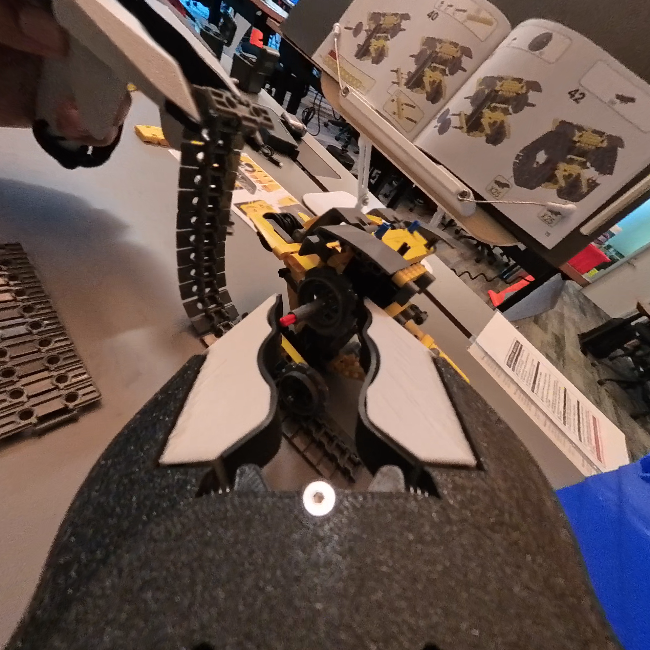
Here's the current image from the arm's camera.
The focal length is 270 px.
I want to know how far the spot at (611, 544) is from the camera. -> 166 mm
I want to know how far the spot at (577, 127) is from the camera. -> 238 mm
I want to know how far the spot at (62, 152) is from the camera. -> 192 mm
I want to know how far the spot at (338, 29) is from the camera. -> 328 mm
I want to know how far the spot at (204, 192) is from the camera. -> 150 mm
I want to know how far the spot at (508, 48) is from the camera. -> 253 mm
